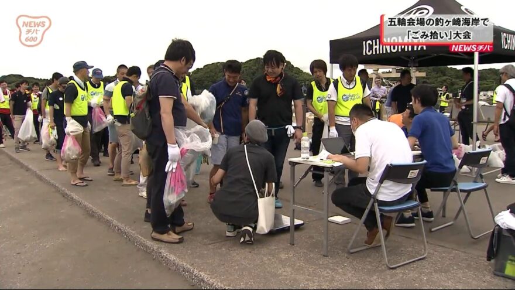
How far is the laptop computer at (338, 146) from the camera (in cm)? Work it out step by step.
Edges: (321, 139), (352, 151)
Physical span ~ 34.1 cm
Apparent span = sqrt((352 - 321)**2 + (151 - 139)**2) = 33 px
Focal length ~ 420 px
Depth = focal length * physical span / apparent span = 420 * 34.1 / 33 = 434.0 cm
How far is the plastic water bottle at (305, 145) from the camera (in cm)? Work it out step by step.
Edges: (306, 132), (304, 159)
Physical span ~ 25.8 cm
Apparent span = sqrt((306 - 304)**2 + (159 - 132)**2) = 27 px
Depth = focal length * physical span / apparent span = 420 * 25.8 / 27 = 401.3 cm
